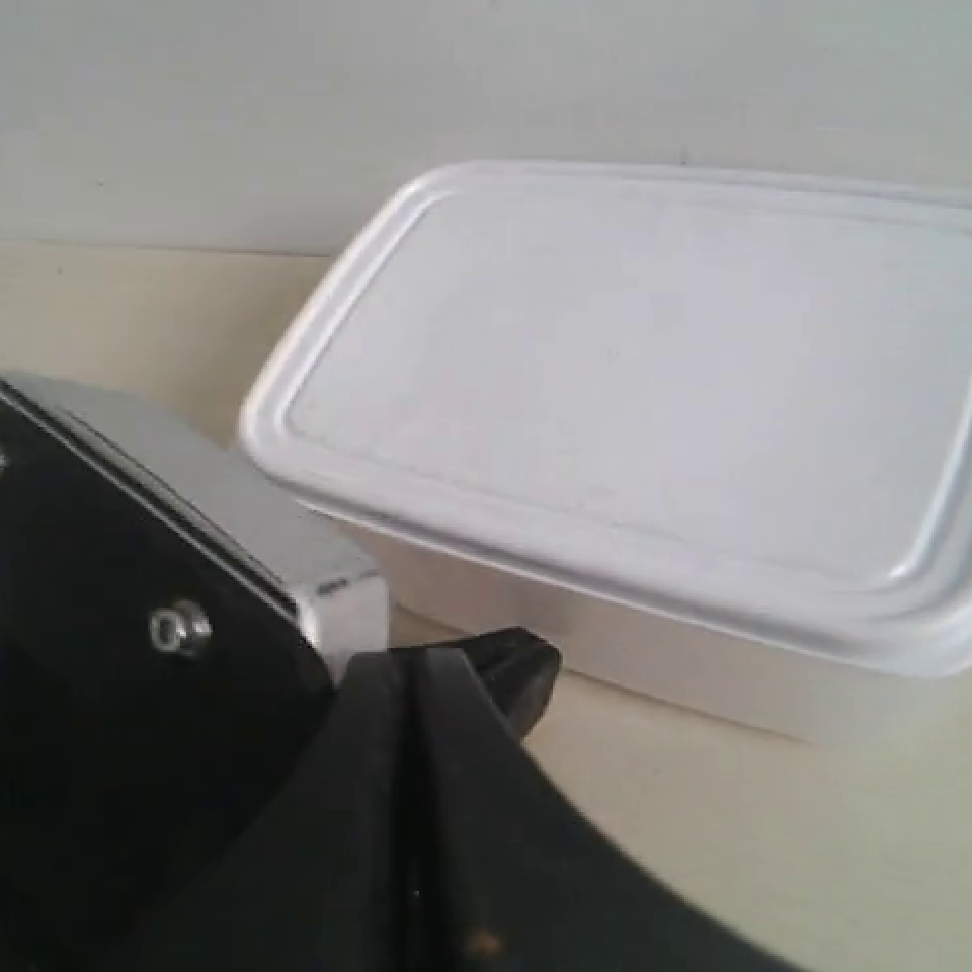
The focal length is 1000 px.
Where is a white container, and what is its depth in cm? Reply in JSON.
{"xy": [657, 406], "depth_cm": 24.9}
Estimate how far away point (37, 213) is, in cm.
47.3
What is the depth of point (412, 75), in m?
0.34
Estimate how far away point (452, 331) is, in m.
0.29
